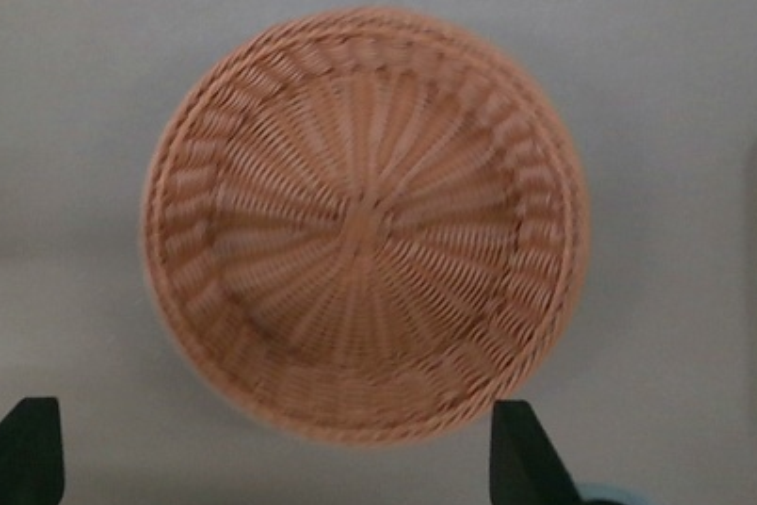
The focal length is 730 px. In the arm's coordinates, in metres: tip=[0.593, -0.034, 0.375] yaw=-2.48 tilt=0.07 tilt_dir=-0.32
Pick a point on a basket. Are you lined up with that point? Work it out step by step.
Basket: at (366, 195)
Spot straight below the gripper: (336, 196)
Offset right in the image ≈ 0.021 m
Offset up in the image ≈ 0.000 m
Image right, in the arm's axes = (cos(yaw), sin(yaw)) = (cos(-2.48), sin(-2.48)) = (-0.789, -0.614)
Image up, in the arm's axes = (-sin(yaw), cos(yaw)) = (0.614, -0.789)
Move = offset right × image right + offset up × image up = 0.021 × (-0.789, -0.614) + 0.000 × (0.614, -0.789) = (-0.017, -0.013) m
Goal = tip + move = (0.593, -0.034) + (-0.017, -0.013) = (0.576, -0.047) m
Length of the move = √((-0.017)² + (-0.013)²) = 0.021 m
Lined up (within 0.02 m)? 0.021 ≥ 0.02, so no
